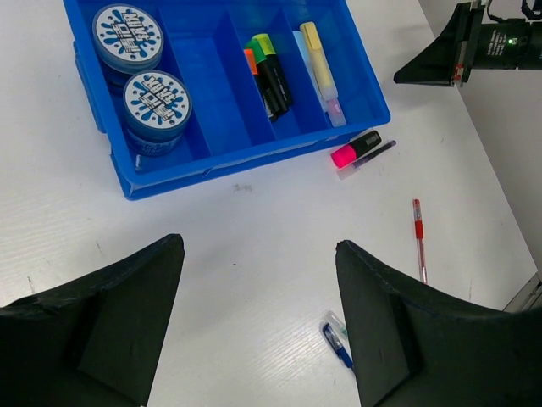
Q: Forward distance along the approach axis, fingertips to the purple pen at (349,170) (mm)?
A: 284mm
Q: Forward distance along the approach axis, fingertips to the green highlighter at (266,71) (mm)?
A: 331mm
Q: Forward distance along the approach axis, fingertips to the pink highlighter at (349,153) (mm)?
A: 294mm
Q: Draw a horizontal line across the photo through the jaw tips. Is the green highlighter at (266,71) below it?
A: No
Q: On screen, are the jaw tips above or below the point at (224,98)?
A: Below
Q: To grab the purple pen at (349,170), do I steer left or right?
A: Right
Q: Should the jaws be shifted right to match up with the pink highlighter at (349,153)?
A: Yes
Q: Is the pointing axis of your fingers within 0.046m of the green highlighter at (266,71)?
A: No
